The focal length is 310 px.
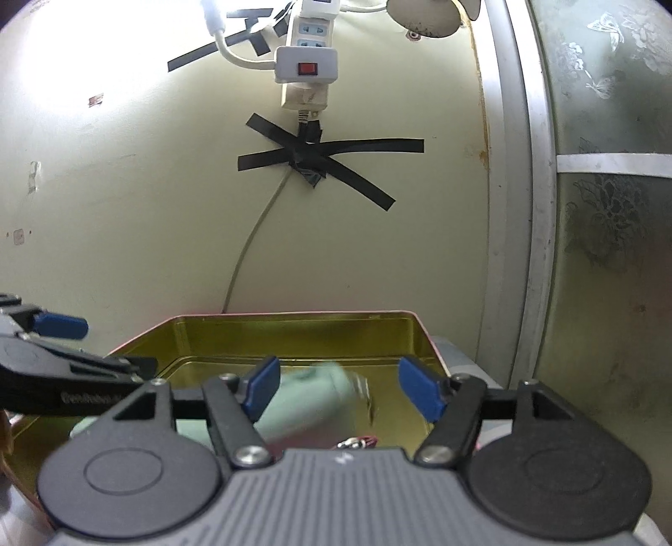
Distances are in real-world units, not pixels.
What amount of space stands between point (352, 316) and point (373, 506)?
301mm

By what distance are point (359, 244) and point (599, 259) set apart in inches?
11.65

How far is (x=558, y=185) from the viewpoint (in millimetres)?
312

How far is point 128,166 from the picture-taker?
0.306m

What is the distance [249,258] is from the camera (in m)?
0.366

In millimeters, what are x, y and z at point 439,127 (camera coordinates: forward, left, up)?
(358, -124, 215)

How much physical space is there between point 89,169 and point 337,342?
41.0 cm

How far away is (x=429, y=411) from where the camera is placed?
3.98 inches

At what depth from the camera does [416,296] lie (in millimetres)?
415

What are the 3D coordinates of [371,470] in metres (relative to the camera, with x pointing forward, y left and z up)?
(0.053, -0.005, -0.034)

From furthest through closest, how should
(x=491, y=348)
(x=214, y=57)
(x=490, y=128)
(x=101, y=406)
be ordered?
(x=491, y=348) > (x=490, y=128) > (x=214, y=57) > (x=101, y=406)

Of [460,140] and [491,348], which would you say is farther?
[491,348]

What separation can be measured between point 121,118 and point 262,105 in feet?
0.648

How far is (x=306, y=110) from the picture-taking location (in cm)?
31.6

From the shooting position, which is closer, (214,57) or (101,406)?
(101,406)

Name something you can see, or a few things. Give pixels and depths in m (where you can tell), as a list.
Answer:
- tin (294, 336): 0.356 m
- black tape cross (315, 160): 0.343 m
- power strip (307, 51): 0.252 m
- blurred cloth (311, 399)
- patterned window (609, 189)

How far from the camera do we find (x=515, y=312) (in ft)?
1.319

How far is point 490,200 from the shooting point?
1.278 feet
